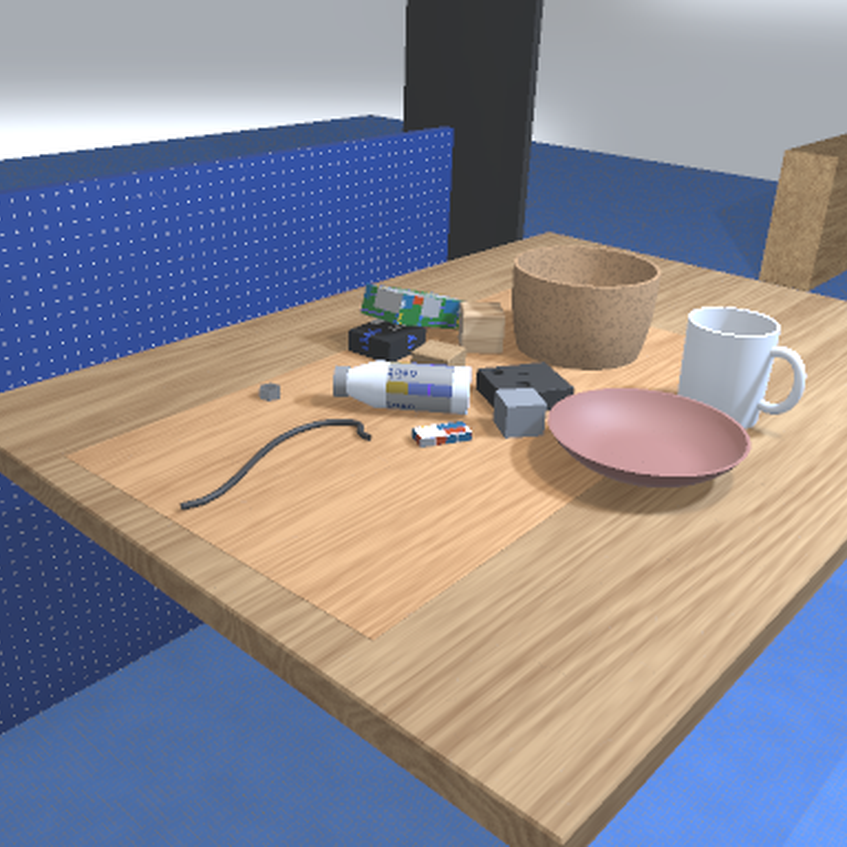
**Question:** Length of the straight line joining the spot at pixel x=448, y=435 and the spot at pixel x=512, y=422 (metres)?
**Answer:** 0.061 m

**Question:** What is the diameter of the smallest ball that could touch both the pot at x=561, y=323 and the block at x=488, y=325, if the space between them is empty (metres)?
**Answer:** 0.012 m

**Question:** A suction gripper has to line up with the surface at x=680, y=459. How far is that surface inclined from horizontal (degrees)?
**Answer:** 2°

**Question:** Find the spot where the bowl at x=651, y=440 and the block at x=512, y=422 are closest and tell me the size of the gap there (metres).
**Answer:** 0.008 m

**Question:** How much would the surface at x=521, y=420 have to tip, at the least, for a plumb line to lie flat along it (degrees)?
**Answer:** 0°

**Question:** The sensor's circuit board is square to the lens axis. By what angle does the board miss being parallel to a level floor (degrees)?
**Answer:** 64°

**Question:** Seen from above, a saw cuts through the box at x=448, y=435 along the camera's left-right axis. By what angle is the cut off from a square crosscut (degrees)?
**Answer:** 68°

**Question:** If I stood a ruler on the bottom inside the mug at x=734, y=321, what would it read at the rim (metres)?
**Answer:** 0.091 m

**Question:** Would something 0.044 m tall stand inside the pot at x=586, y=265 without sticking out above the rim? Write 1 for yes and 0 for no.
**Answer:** 1

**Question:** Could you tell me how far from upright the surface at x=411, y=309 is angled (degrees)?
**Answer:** 1°

